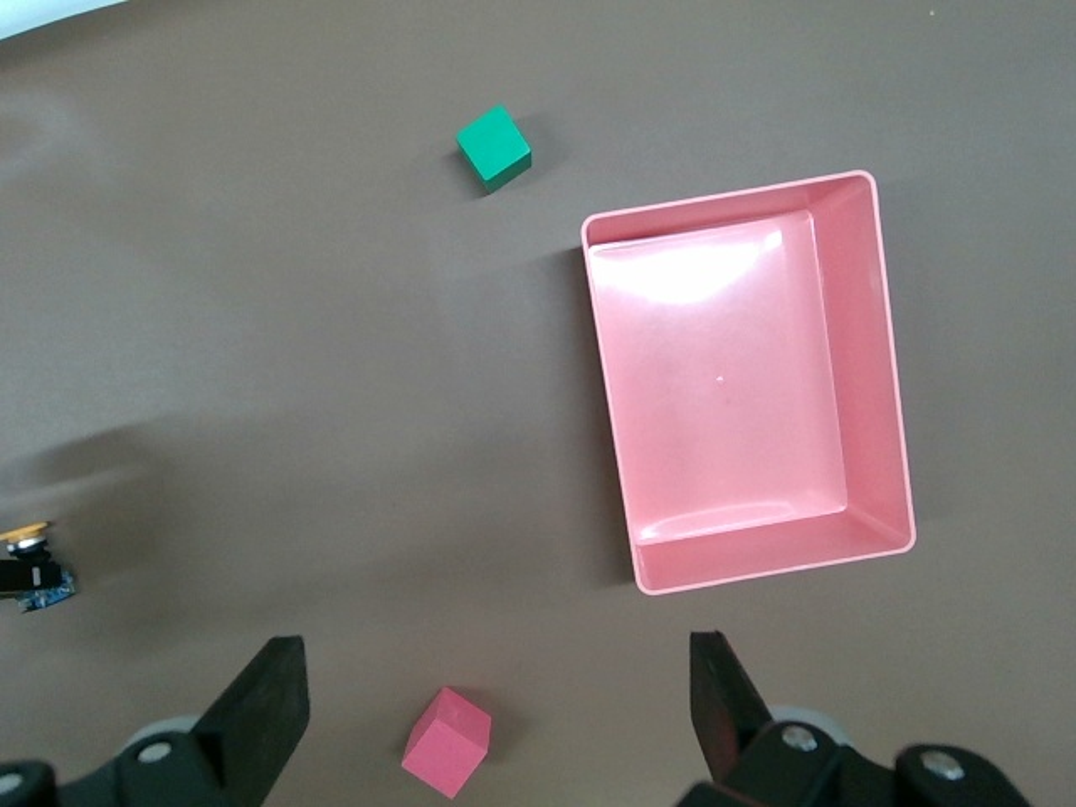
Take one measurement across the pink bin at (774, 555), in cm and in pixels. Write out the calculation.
Physical size ≈ 25.2 cm
Opposite edges: (609, 407), (894, 361)
Size in the image = √((894 − 609)² + (407 − 361)²) = 289 px
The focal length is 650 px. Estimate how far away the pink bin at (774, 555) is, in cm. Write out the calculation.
Depth = focal length × physical size / size in the image = 650 × 25.2 / 289 = 56.7 cm
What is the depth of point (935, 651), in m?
0.665
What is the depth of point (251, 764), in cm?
12.1
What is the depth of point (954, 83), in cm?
60.1
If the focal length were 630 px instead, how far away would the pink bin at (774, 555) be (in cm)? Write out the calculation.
Depth = focal length × physical size / size in the image = 630 × 25.2 / 289 = 54.9 cm
